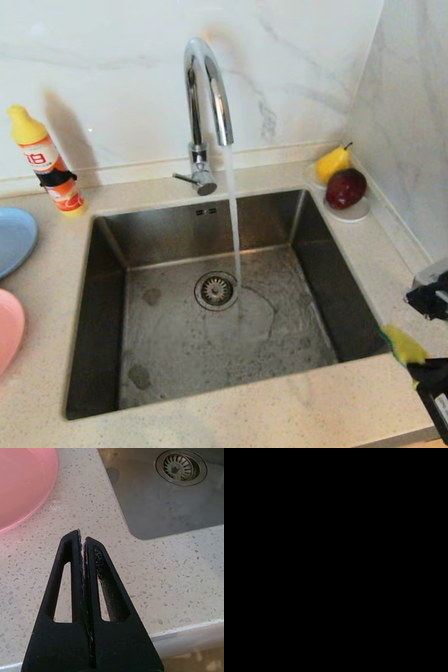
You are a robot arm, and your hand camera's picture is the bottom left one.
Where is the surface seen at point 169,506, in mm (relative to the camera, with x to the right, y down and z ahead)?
(118, -114, 616)

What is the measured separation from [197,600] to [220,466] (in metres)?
0.501

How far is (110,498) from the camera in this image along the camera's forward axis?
1.078 ft

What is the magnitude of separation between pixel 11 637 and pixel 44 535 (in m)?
0.115

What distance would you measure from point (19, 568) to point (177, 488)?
0.462 metres

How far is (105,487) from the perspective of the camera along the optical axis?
337mm

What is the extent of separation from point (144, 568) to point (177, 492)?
38.5cm

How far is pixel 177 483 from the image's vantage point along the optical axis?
644 millimetres

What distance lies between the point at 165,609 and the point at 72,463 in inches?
8.43

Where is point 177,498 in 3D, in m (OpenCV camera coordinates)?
(0.136, -0.133, 0.622)

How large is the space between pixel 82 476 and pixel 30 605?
0.178 meters

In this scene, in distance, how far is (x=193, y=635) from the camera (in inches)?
11.49

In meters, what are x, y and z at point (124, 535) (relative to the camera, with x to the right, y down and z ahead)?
(0.012, -0.027, 0.308)

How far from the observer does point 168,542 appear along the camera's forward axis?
309 mm

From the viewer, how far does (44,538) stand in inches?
11.57

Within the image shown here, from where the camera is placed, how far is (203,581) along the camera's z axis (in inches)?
11.58

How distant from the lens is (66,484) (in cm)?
33.3

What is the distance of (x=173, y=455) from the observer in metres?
0.685
